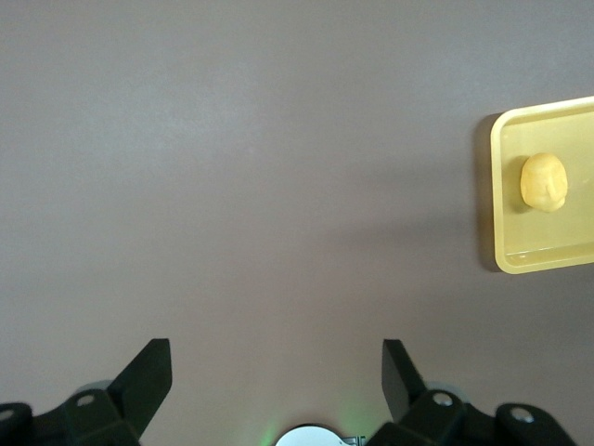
Question: how far is it the potato at x=544, y=181 to the tray at x=493, y=205
Use mm.
Answer: Approximately 76 mm

Question: what is distance of the potato to the camera
Use mm.
Answer: Approximately 522 mm

Question: Measure the potato for me, longest side. Use mm.
Answer: Approximately 85 mm

